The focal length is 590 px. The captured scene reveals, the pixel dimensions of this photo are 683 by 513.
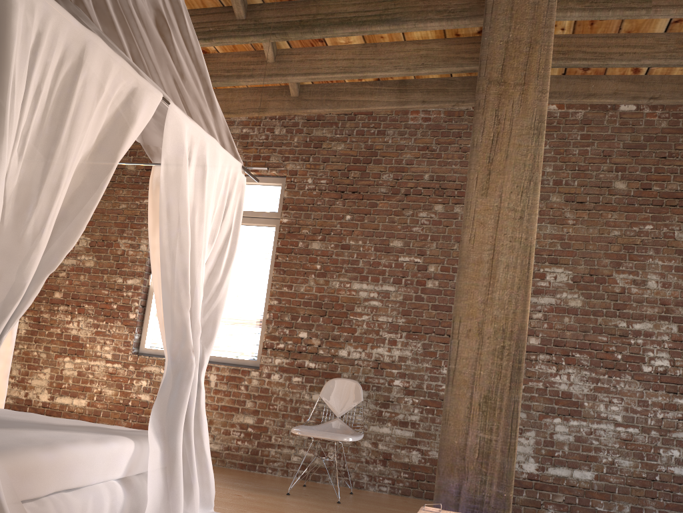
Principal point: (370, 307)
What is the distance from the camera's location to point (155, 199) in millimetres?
3638

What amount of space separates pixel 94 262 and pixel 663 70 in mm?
5342

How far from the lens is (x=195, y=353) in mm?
3193

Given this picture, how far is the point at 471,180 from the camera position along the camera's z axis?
2347mm

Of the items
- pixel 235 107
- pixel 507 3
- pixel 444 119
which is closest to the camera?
pixel 507 3

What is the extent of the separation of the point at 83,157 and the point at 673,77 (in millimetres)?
4504

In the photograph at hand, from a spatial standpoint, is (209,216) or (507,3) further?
(209,216)

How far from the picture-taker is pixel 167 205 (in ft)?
9.43

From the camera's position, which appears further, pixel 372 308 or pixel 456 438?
pixel 372 308

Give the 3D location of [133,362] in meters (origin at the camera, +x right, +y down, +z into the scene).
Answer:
(-2.22, 0.51, 5.50)

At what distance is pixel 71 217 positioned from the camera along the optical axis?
2.24 metres

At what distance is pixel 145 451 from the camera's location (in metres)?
3.04

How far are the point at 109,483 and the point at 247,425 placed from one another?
240 cm

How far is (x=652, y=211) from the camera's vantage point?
4.69 m

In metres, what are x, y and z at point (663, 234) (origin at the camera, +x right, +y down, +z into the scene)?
(2.31, -0.57, 4.65)

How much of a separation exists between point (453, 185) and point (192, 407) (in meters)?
2.98

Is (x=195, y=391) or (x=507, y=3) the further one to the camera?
(x=195, y=391)

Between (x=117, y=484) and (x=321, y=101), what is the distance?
3.83 m

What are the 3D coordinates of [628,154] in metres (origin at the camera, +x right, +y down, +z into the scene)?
(2.10, -1.24, 4.80)

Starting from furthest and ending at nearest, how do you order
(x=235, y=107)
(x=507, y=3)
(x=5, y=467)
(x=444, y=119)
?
(x=235, y=107), (x=444, y=119), (x=507, y=3), (x=5, y=467)

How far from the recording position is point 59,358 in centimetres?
568

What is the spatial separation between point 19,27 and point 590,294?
412 cm

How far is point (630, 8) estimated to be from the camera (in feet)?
12.2
